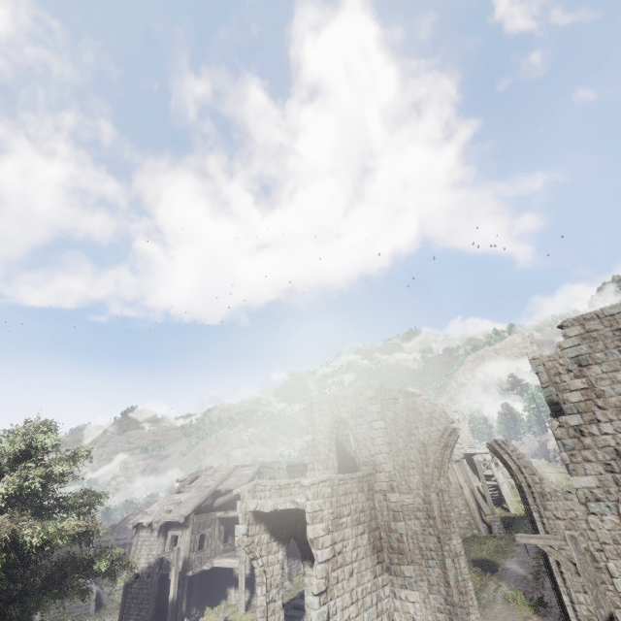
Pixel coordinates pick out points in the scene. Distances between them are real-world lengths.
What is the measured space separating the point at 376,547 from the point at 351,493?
2728mm

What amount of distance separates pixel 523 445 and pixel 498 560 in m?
63.6

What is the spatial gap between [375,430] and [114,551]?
41.8 ft

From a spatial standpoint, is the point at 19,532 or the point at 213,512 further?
the point at 213,512

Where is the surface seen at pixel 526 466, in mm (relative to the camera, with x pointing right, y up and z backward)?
(8789, -6340, -12641)

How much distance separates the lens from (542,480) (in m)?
12.2

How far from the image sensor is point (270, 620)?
12953mm

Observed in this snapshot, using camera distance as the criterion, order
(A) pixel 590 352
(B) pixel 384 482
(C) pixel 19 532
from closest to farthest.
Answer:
(C) pixel 19 532 → (A) pixel 590 352 → (B) pixel 384 482

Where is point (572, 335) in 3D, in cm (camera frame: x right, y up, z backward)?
(1087, -102, -1286)

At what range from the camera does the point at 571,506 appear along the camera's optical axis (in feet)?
37.6

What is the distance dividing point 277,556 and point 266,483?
9.91 ft

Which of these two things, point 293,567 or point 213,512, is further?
point 293,567

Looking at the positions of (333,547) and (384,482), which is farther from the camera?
(384,482)

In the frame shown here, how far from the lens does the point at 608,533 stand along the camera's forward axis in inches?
419

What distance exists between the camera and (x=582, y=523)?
1115 centimetres

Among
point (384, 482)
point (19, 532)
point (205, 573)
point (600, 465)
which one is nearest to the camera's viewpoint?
point (19, 532)

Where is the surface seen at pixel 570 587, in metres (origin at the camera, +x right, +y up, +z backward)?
(8.95, -9.56, -10.71)

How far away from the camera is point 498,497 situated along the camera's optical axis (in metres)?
31.4

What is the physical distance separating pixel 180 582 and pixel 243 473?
708 cm

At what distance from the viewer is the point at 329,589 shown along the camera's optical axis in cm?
1191

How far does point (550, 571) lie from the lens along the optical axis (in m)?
11.4

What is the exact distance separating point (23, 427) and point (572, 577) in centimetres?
2118

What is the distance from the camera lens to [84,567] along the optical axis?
12648 millimetres
